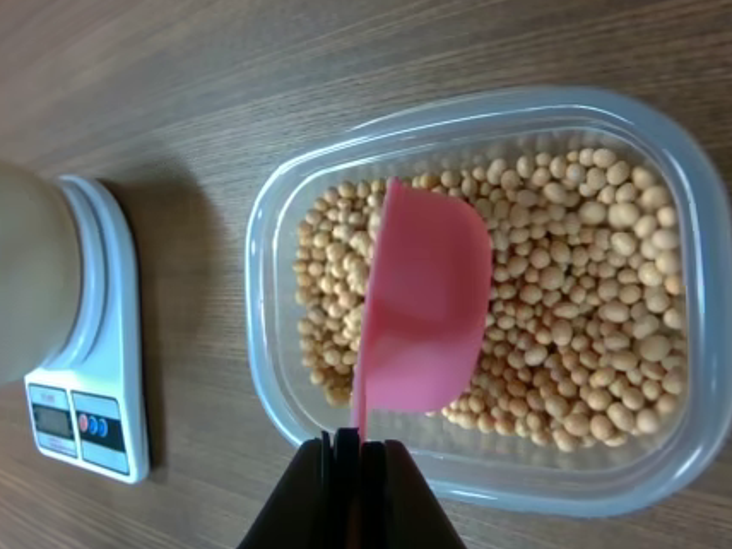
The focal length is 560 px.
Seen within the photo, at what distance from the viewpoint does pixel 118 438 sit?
37.7 centimetres

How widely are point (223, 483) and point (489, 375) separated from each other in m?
0.221

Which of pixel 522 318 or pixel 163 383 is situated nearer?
pixel 522 318

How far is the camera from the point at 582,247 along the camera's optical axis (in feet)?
0.585

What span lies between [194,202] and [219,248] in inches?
1.53

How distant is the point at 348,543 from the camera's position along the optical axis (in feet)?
0.253

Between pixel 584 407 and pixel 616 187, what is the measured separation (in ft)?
0.224

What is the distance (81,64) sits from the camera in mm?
433

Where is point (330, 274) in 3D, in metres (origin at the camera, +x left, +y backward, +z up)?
(0.014, -0.224, 0.000)

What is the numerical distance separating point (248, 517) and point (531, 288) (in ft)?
0.782

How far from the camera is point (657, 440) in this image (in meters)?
0.149

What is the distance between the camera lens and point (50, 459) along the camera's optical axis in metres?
0.483

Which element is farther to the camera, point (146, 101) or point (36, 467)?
point (36, 467)

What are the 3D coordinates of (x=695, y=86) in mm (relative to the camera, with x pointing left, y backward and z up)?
(-114, -191, 65)

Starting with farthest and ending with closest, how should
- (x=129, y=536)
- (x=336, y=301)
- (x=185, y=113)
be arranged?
1. (x=129, y=536)
2. (x=185, y=113)
3. (x=336, y=301)

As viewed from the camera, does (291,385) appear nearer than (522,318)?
No

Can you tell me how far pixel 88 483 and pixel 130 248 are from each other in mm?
208

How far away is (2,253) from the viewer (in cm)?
30.2

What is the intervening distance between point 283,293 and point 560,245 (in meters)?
0.107

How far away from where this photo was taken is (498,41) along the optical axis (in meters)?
0.232

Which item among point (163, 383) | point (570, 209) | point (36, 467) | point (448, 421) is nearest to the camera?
point (570, 209)

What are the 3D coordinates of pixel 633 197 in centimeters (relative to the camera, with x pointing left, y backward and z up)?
(-7.9, -16.4, 2.3)

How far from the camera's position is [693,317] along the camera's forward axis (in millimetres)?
134
